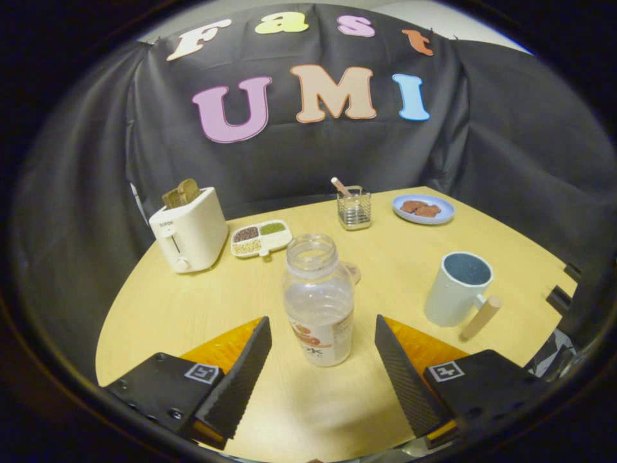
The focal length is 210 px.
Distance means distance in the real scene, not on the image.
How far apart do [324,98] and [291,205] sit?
0.521m

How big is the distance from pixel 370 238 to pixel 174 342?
49.4 centimetres

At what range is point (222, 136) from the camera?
665 mm

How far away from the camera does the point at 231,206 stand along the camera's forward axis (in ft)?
2.666

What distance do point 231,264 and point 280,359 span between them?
0.286 meters

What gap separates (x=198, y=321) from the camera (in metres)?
0.303

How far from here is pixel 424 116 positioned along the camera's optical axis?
0.736 metres

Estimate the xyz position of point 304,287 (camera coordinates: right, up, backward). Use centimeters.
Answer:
(-0.3, -4.6, -14.6)

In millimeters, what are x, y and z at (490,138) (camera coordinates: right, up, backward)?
(904, 572, -660)

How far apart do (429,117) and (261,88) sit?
2.507 ft

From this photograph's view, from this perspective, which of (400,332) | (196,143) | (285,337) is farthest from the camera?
(196,143)

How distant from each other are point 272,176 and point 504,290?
0.831 meters

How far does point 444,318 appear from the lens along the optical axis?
22.9 centimetres

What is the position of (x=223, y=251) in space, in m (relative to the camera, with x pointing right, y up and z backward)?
(-0.224, -0.056, -0.518)

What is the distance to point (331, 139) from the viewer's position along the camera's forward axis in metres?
0.752

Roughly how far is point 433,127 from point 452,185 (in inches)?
14.42

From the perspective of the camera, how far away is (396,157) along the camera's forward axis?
0.825 m

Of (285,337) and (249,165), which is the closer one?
(285,337)

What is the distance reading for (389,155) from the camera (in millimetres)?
819

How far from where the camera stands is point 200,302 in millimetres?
348

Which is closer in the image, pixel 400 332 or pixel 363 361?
pixel 400 332

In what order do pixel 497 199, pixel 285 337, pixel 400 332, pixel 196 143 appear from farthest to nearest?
pixel 497 199
pixel 196 143
pixel 285 337
pixel 400 332
